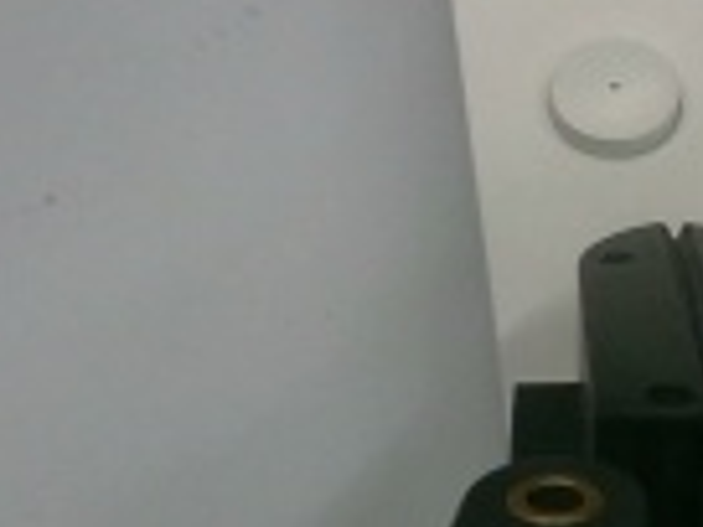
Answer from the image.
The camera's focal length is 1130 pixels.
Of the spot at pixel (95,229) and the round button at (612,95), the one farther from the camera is the spot at pixel (95,229).
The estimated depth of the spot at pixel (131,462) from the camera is 15 centimetres.
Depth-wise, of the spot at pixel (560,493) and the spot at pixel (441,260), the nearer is the spot at pixel (560,493).
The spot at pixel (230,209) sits 17 centimetres from the camera.
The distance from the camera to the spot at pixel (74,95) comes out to 18 centimetres.
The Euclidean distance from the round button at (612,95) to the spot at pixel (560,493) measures 6 centimetres.
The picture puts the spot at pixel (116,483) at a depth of 15 centimetres.
